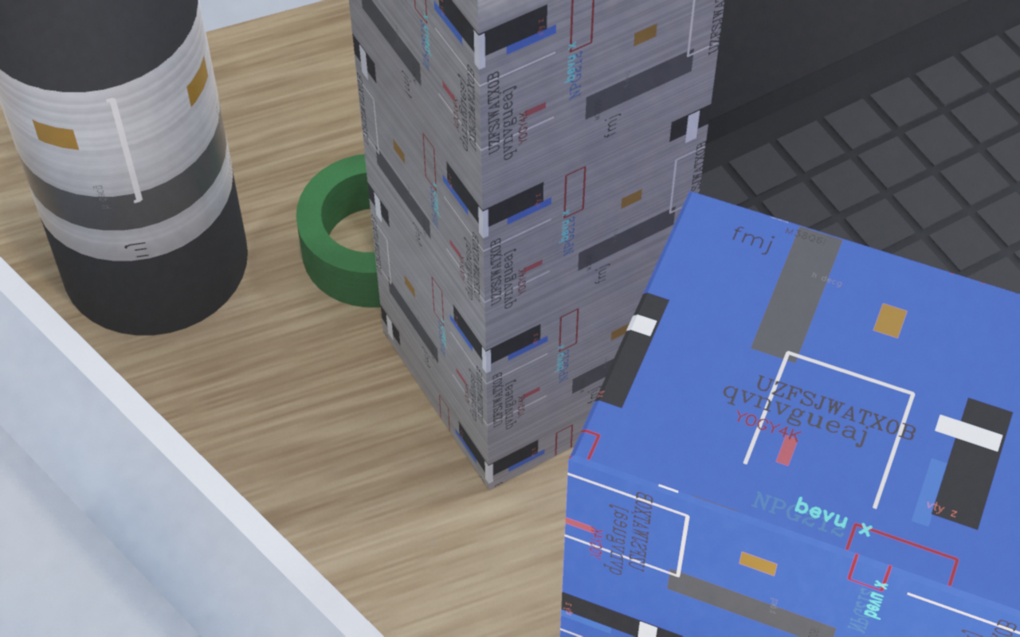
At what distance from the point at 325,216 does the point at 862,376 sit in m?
0.308

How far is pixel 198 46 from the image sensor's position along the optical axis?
1.674 ft

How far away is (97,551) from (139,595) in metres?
0.020

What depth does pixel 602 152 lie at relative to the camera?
44.8 cm

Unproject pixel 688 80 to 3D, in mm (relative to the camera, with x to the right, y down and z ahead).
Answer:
(43, -57, 445)

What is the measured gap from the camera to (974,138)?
61.3 centimetres

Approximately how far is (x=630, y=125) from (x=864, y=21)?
0.200 metres

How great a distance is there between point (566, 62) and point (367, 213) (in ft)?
0.680

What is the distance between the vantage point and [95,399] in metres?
0.440

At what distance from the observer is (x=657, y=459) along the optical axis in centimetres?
30.6

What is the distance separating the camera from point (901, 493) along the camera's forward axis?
0.302 m

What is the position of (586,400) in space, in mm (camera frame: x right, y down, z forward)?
(22, 24, 541)

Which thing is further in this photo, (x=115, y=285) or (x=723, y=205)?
(x=115, y=285)

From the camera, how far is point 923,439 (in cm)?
30.8

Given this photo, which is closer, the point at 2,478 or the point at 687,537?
the point at 687,537

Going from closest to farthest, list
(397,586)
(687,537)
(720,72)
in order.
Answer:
(687,537), (397,586), (720,72)

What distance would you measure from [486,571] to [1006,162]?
0.723 feet

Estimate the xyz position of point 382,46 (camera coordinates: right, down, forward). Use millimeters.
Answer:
(-31, -66, 453)

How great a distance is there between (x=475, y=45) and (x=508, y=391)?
5.58 inches

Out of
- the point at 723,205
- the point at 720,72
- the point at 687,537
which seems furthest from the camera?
the point at 720,72

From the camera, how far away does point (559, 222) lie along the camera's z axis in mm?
462

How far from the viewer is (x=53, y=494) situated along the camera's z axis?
548 mm
